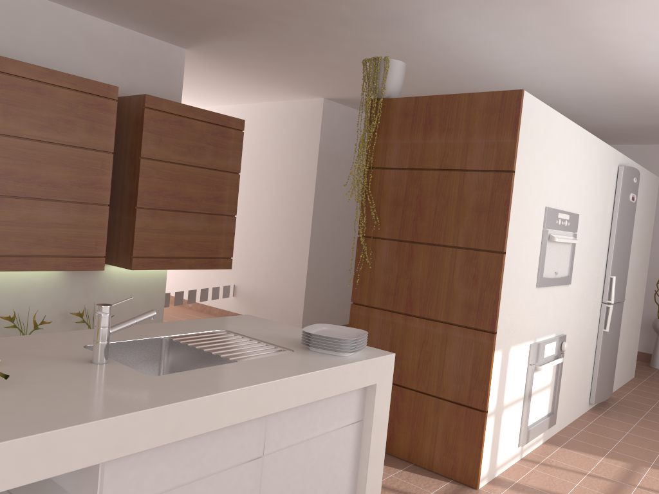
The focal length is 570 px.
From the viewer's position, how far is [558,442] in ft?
12.0

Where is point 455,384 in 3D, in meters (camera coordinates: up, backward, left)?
(-0.71, -2.95, -0.65)

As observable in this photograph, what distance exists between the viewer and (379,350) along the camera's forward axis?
2.20 m

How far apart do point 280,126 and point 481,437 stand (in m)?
4.22

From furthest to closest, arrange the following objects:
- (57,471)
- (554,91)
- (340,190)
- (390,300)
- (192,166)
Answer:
(340,190) > (554,91) > (192,166) > (390,300) > (57,471)

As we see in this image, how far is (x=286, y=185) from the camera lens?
6104 millimetres

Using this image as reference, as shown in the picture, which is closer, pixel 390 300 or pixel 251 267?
pixel 390 300

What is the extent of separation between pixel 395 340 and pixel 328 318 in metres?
3.10

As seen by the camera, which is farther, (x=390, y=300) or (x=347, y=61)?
(x=347, y=61)

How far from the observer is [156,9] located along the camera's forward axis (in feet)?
11.9

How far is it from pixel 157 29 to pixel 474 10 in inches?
87.3

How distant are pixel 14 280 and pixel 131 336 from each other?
2.12 metres

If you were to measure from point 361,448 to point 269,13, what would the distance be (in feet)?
8.62

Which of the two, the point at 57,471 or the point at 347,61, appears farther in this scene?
the point at 347,61

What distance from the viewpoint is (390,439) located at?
126 inches

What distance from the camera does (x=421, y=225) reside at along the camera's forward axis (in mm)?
3101

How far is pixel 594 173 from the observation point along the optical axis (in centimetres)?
386

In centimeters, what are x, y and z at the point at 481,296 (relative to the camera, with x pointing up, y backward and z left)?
(-25, -287, -77)

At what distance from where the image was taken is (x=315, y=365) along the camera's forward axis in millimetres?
1888

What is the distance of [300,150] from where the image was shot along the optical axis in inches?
236

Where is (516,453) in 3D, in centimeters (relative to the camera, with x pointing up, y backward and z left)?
(-118, -325, -107)

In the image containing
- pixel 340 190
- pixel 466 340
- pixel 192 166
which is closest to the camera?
pixel 466 340

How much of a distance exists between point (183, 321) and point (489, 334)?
1.48 meters
